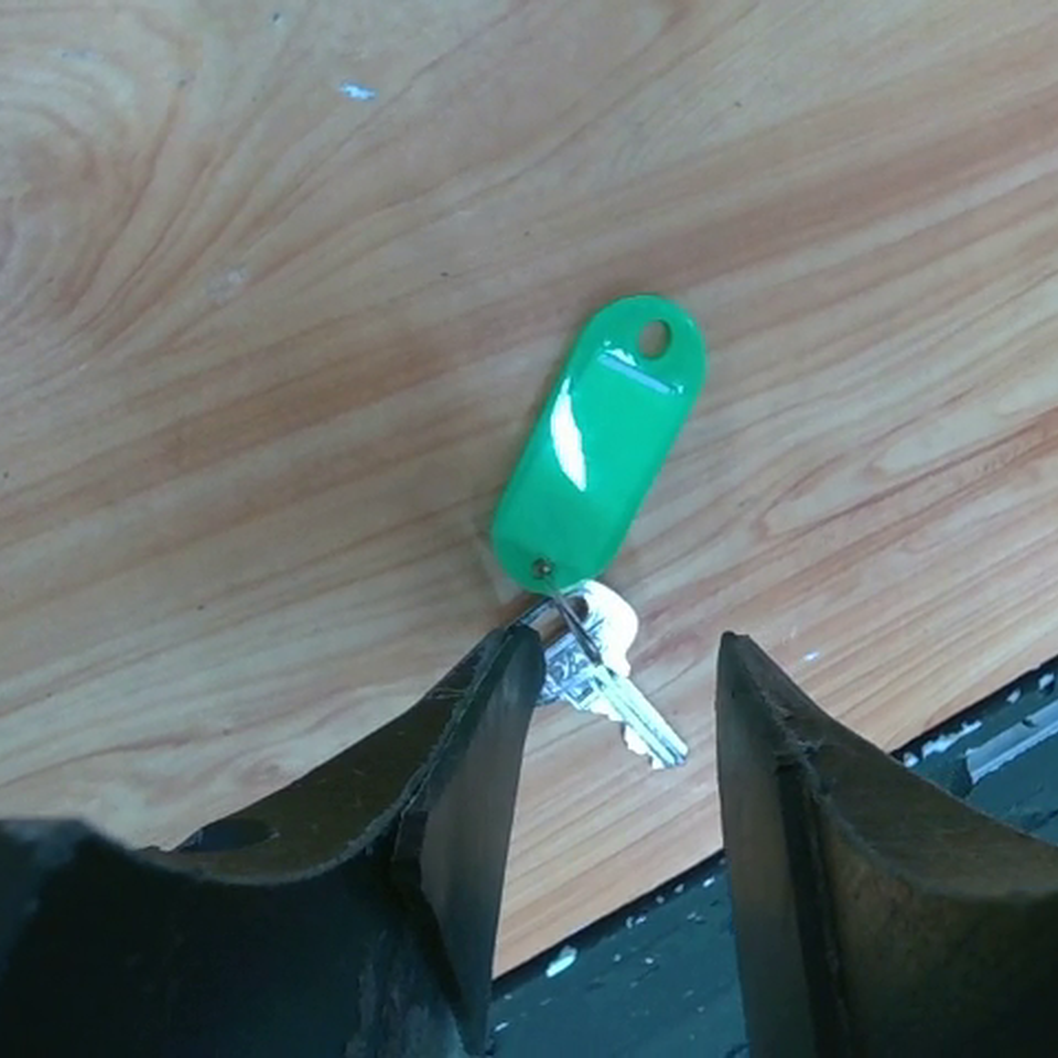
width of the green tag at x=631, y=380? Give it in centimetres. ~2.1 centimetres
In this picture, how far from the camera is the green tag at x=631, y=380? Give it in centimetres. ~14.1 centimetres
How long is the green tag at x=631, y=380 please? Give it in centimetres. ~4.9 centimetres
